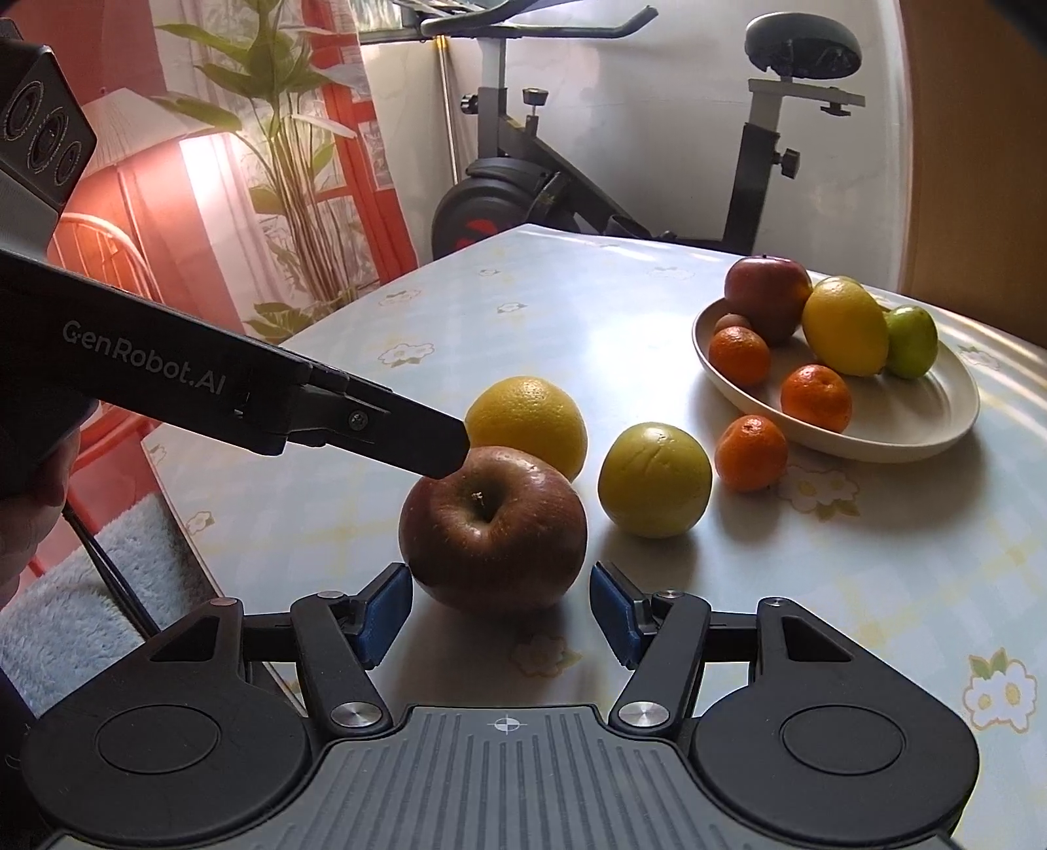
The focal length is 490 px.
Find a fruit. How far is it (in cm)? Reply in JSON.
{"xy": [492, 538], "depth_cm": 13.0}
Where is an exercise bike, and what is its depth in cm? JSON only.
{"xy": [517, 181], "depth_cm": 94.2}
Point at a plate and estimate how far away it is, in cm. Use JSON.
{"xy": [900, 420], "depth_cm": 21.2}
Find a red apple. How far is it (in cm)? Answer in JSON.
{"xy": [769, 290], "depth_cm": 26.1}
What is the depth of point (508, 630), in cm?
17.8
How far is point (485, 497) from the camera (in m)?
0.141
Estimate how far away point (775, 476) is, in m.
0.191
